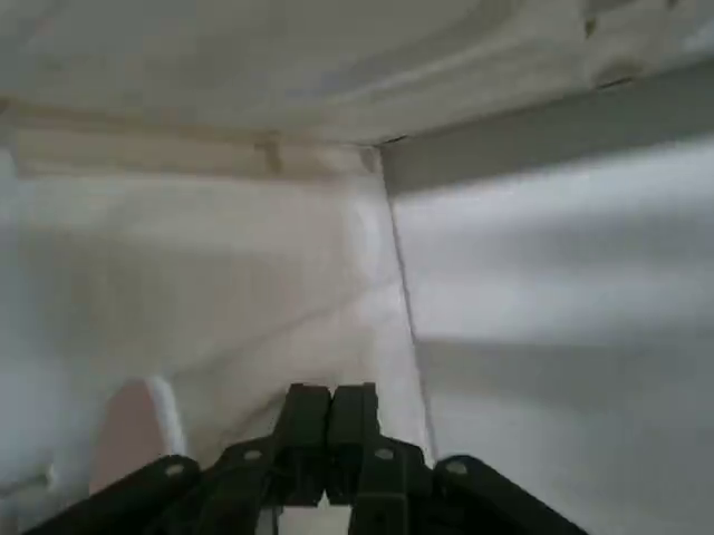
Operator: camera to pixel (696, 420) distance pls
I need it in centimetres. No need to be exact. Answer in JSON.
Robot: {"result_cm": 19}
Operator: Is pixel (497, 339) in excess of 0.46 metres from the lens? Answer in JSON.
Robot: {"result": false}
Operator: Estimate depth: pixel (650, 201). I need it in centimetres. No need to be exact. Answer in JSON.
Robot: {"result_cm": 18}
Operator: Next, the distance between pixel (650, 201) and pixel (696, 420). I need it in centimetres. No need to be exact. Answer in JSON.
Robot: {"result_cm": 10}
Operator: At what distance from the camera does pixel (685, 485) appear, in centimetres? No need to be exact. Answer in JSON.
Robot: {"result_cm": 20}
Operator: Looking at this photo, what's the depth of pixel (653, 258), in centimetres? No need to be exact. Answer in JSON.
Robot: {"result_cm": 19}
